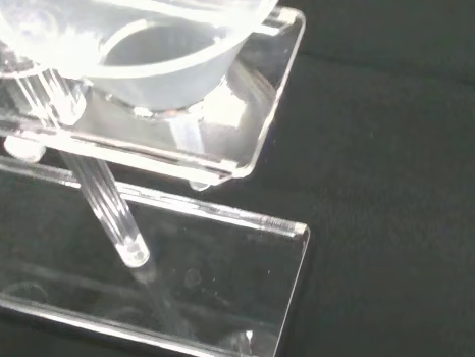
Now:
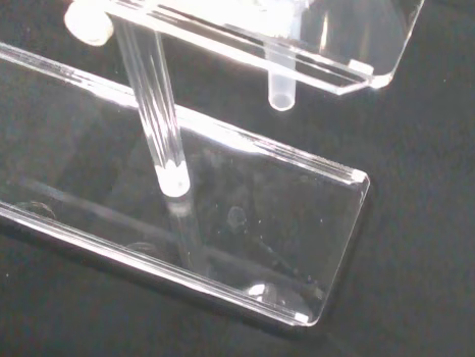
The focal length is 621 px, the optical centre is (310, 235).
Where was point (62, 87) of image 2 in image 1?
[31, 182]
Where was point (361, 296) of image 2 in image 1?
[310, 334]
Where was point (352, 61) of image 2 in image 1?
[222, 160]
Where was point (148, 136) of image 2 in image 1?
[101, 220]
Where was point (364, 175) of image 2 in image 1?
[305, 227]
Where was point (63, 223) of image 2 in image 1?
[42, 302]
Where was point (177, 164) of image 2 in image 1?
[134, 239]
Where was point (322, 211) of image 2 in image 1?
[270, 263]
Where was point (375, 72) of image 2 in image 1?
[238, 166]
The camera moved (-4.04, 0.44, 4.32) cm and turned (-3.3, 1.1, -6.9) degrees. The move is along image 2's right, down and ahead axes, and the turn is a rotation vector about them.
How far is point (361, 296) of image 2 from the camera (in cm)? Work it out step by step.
Match in image 1: (310, 334)
Lens distortion: small
Corrected for the turn = (310, 334) rotated by (3.3, -1.1, 6.9) degrees = (288, 296)
Parallax in x = 288 - 361 = -73 px
Pixels from centre = 288 - 310 = -22 px
Depth = (focal length * move right - pixels from centre * move ahead) / parallax = (621 * (-4.04) - (-22) * 4.32) / (-73) = (-2508.84 - (-95.04)) / (-73) = -2413.8 / (-73) = 33.1 cm
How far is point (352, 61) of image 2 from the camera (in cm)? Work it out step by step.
Match in image 1: (222, 160)
Lens distortion: small
Corrected for the turn = (222, 160) rotated by (3.3, -1.1, 6.9) degrees = (221, 112)
Parallax in x = 221 - 352 = -131 px
Pixels from centre = 221 - 310 = -89 px
Depth = (focal length * move right - pixels from centre * move ahead) / parallax = (621 * (-4.04) - (-89) * 4.32) / (-131) = (-2508.84 - (-384.48)) / (-131) = -2124.36 / (-131) = 16.2 cm
